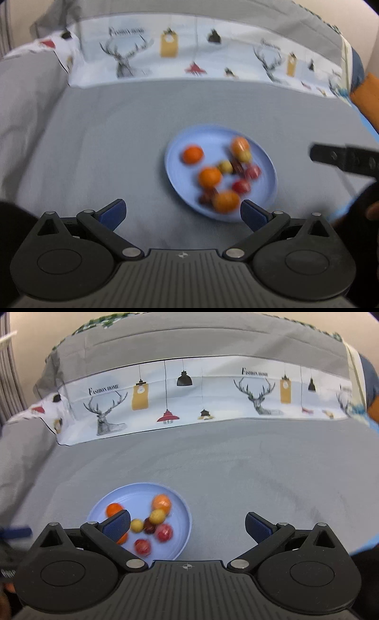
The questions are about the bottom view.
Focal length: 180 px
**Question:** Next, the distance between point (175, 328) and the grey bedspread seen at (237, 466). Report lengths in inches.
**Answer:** Around 22.1 inches.

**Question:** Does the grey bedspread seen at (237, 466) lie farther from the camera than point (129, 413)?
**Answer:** no

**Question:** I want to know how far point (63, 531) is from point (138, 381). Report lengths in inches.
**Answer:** Estimated: 25.9 inches.

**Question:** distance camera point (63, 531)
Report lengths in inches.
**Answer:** Roughly 2.7 inches from the viewpoint.

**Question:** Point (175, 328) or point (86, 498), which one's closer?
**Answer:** Point (86, 498), I think.

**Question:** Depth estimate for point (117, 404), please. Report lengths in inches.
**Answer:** 24.0 inches from the camera.

